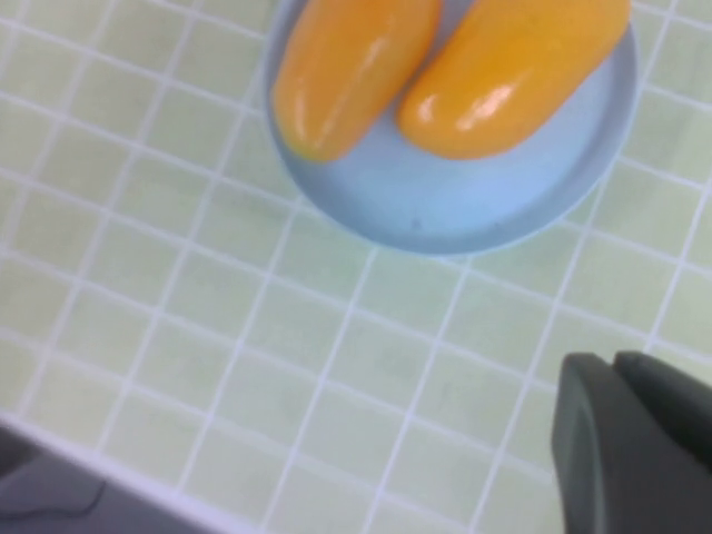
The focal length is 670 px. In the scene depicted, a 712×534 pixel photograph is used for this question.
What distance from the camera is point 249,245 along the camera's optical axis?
0.355 metres

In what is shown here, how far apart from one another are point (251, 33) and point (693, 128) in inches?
9.31

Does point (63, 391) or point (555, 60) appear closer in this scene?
point (555, 60)

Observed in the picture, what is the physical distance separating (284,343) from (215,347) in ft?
0.120

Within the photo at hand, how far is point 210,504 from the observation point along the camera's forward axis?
0.344 meters

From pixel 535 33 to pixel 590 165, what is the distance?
3.05 inches

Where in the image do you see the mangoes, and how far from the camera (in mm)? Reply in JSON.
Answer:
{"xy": [350, 61], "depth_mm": 313}

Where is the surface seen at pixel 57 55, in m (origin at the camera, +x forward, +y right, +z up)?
(0.365, -0.156, 0.119)

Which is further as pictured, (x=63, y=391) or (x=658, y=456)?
(x=63, y=391)

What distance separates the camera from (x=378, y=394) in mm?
344

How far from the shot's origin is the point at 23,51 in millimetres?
366

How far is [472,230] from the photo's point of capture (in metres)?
0.350

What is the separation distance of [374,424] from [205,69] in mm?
210

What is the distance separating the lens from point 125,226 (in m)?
0.361

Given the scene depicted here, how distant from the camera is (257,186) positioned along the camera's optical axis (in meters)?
0.357

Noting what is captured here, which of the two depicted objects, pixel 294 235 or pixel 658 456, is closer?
pixel 658 456

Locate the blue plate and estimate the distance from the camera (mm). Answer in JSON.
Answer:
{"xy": [445, 205], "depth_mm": 353}

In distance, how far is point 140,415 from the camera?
0.352m

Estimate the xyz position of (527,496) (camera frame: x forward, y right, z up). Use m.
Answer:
(0.334, 0.090, -0.110)
